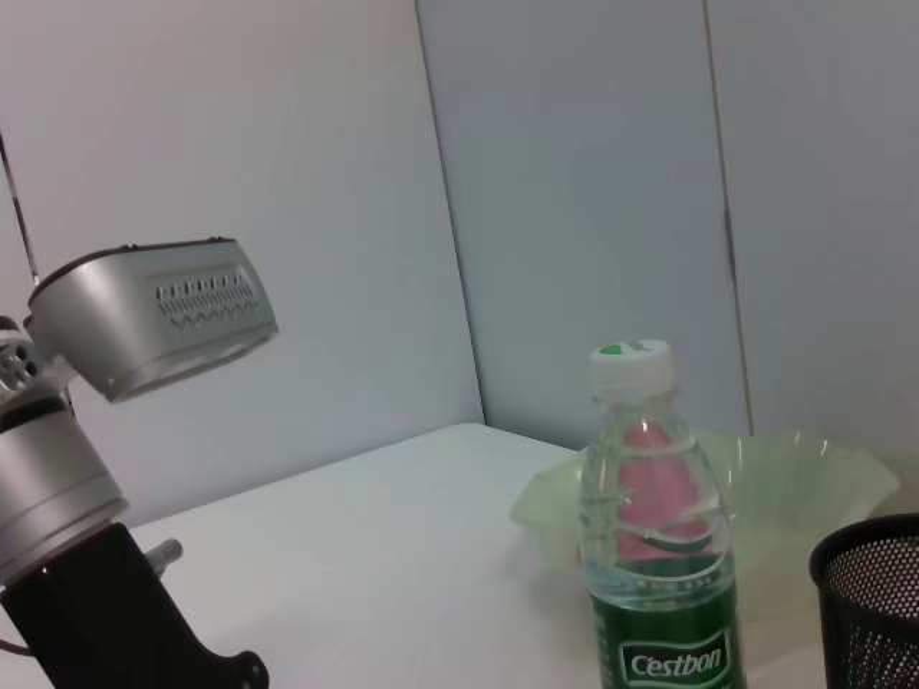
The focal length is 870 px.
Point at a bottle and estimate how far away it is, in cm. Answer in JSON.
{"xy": [661, 576], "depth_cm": 33.8}
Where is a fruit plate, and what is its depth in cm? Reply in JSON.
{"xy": [804, 475], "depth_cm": 56.5}
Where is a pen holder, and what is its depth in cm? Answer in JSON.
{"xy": [869, 589], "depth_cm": 32.8}
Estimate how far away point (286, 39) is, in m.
0.84
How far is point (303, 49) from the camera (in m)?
0.85
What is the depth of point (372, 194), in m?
0.91
